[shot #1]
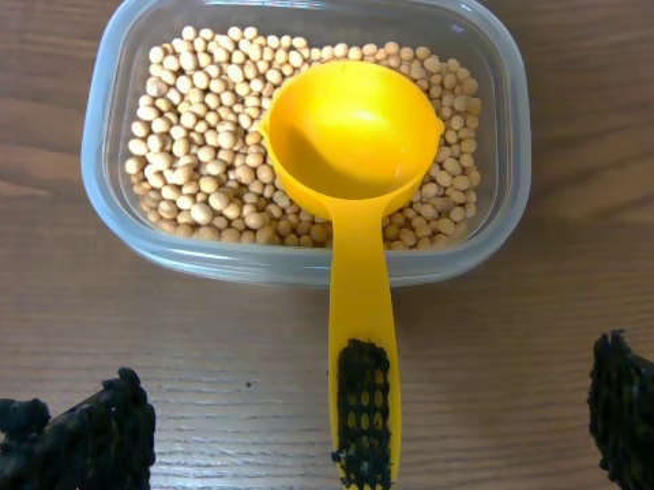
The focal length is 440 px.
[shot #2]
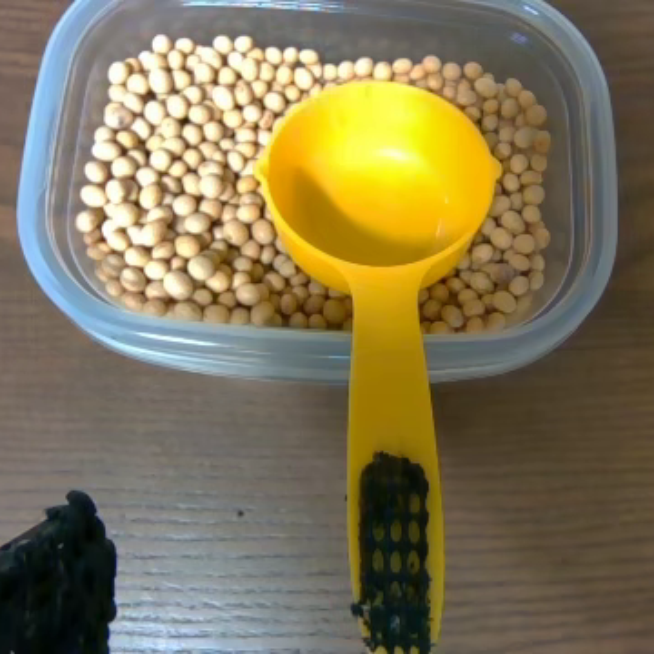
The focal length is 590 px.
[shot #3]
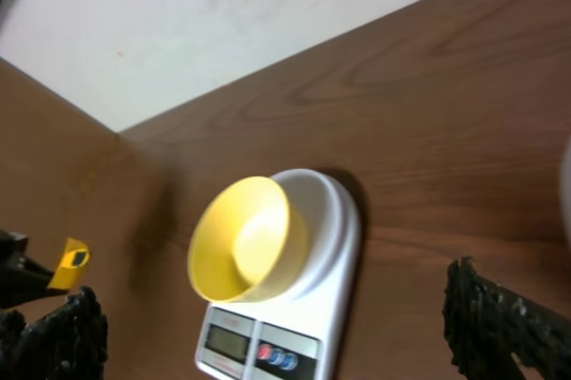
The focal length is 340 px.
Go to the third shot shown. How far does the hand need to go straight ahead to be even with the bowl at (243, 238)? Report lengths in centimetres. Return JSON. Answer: {"value_cm": 23.3}
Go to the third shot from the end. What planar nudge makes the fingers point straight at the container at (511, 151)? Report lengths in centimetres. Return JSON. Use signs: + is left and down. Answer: {"left_cm": -5.9, "down_cm": -3.3}
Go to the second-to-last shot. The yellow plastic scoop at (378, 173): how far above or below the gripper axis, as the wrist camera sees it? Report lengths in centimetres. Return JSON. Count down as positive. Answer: {"down_cm": -3.6}
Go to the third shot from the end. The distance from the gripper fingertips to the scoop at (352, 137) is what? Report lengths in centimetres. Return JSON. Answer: {"value_cm": 12.3}
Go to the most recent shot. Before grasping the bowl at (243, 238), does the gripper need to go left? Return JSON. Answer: {"value": true}
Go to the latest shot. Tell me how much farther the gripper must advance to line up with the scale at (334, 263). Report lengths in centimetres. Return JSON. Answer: {"value_cm": 16.5}
